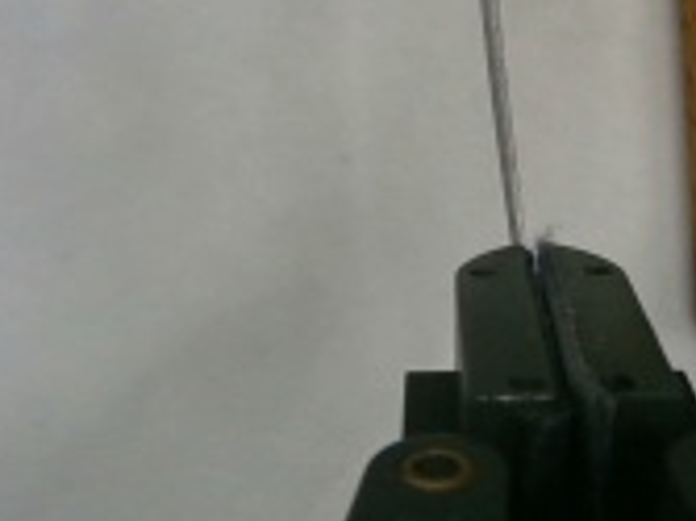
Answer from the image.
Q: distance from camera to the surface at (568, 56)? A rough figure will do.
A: Approx. 154 mm
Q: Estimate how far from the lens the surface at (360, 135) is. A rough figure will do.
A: Approx. 151 mm
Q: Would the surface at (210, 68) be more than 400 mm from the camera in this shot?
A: No
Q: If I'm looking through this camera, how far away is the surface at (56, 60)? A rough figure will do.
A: Approx. 155 mm
